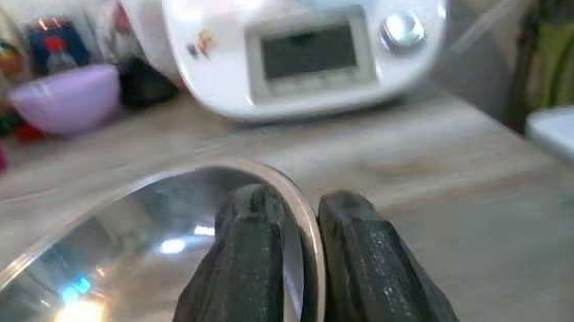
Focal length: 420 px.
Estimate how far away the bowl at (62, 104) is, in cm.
48.4
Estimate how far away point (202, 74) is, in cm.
39.9
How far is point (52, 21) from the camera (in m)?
0.59
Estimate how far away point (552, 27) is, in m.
0.56
